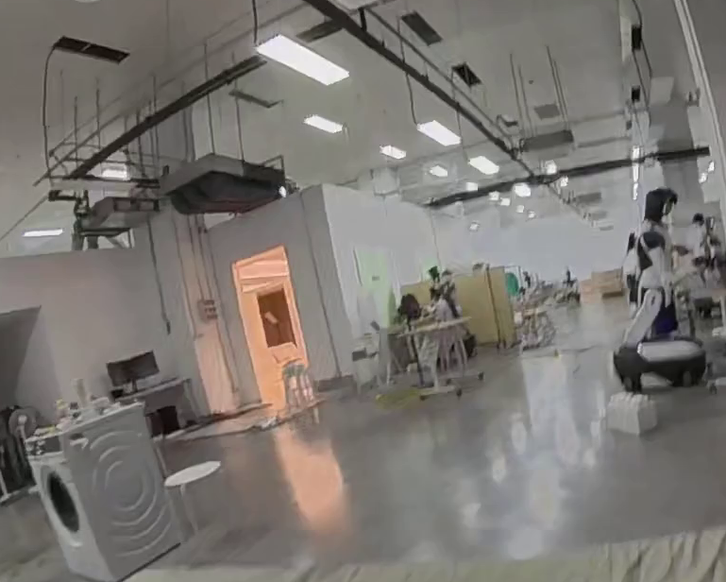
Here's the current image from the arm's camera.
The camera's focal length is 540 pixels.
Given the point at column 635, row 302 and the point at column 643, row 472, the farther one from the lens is the point at column 635, row 302.
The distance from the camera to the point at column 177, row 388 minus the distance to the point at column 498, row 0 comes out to 3.7 ft.
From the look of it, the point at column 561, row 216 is 22.8 ft from the camera.
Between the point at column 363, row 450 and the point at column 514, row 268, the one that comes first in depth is the point at column 363, row 450.
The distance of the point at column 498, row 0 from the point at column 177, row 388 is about 22.9 ft.
